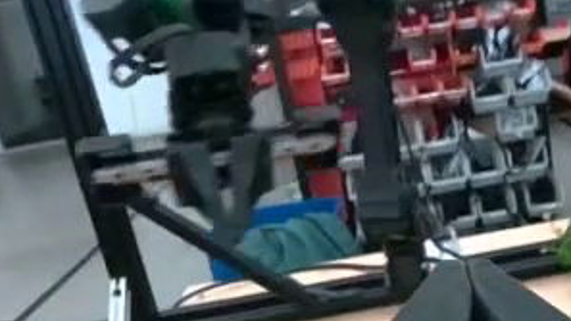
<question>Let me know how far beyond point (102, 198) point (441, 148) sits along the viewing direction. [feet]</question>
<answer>6.7 feet</answer>
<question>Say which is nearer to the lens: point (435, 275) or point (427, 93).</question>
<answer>point (435, 275)</answer>
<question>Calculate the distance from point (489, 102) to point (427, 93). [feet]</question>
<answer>0.8 feet</answer>
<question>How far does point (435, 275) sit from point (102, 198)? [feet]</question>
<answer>1.4 feet</answer>
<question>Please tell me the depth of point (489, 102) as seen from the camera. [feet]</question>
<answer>8.0 feet</answer>
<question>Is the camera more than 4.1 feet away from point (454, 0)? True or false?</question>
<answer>true</answer>
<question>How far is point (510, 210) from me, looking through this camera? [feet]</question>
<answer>8.4 feet</answer>
